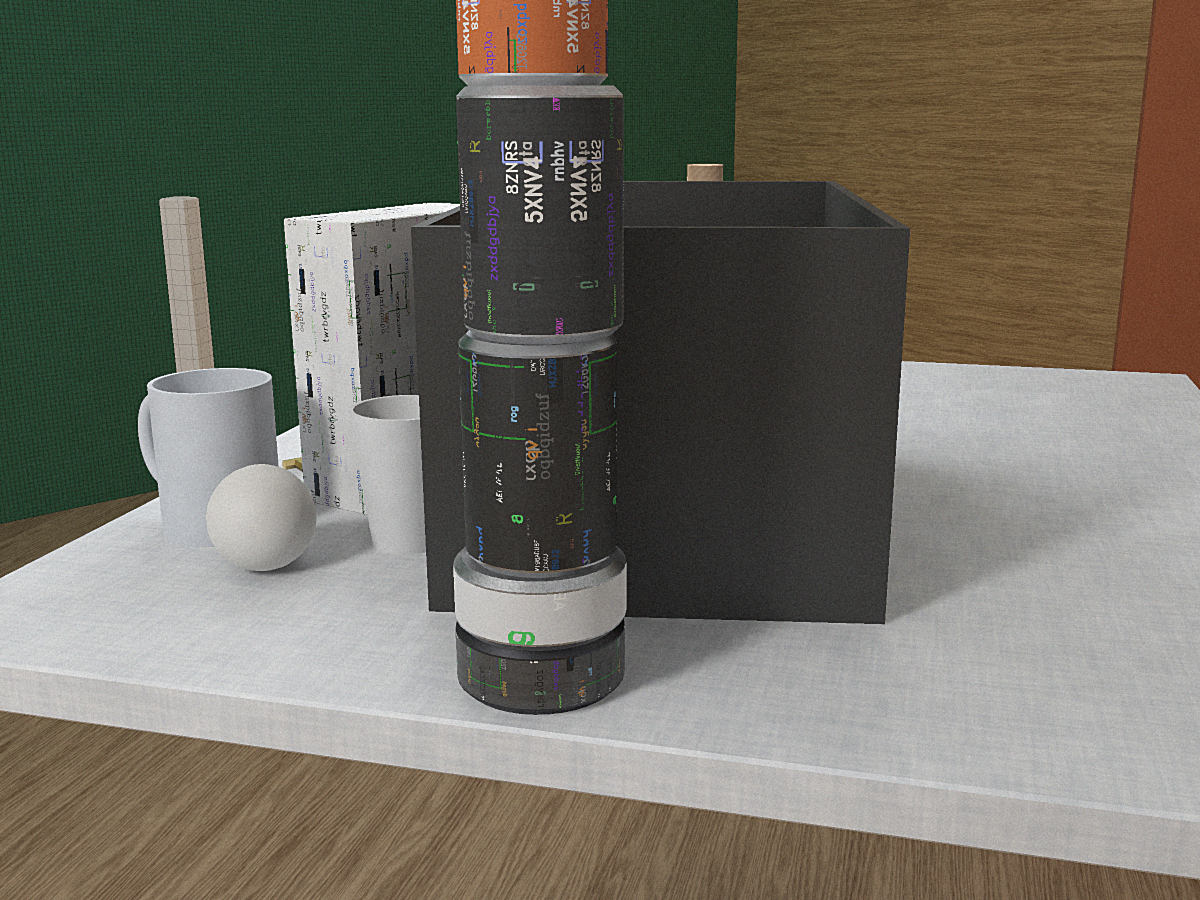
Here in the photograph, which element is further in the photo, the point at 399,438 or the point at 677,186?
the point at 677,186

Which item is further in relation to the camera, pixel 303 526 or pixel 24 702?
pixel 303 526

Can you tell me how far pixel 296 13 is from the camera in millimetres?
3522

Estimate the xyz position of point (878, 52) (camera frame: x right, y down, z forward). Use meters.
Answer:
(0.972, -1.387, 4.281)

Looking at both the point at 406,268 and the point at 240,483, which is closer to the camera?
the point at 240,483

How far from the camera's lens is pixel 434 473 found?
68.6 centimetres

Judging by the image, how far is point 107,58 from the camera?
3201 mm

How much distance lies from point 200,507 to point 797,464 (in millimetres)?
396

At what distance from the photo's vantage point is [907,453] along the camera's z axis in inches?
40.16

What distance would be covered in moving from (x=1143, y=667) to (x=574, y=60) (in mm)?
420

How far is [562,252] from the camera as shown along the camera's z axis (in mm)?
530

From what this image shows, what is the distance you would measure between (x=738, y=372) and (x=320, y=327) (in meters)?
0.338

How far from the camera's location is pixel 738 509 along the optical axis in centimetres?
67.8

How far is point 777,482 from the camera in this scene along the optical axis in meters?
0.672

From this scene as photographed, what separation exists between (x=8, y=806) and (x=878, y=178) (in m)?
3.462

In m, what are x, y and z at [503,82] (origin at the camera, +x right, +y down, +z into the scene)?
(-0.041, -0.155, 0.519)

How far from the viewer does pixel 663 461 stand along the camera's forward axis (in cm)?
67.4
